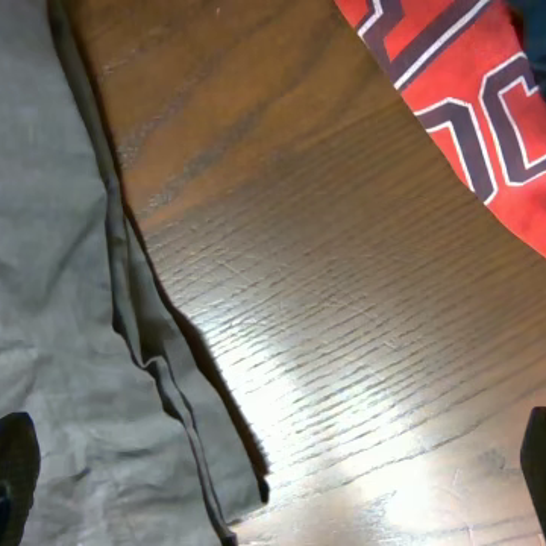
Prompt: In the approach direction, what's the distance between the fingertips and the red T-shirt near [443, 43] (mm)? Format: JSON
Response: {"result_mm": 125}

Prompt: in gripper-cam coordinates, is the red T-shirt an up move or a down move? Format: JSON
Response: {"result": "up"}

Prompt: The red T-shirt, relative to the gripper: left side or right side? Format: JSON
Response: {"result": "right"}

